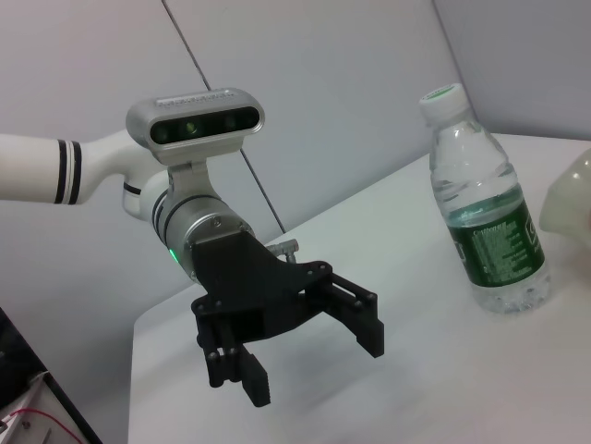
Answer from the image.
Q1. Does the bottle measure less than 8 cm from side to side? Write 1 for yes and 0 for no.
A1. 1

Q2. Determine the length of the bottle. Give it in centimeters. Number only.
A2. 17.8

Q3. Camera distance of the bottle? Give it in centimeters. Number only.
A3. 40.4

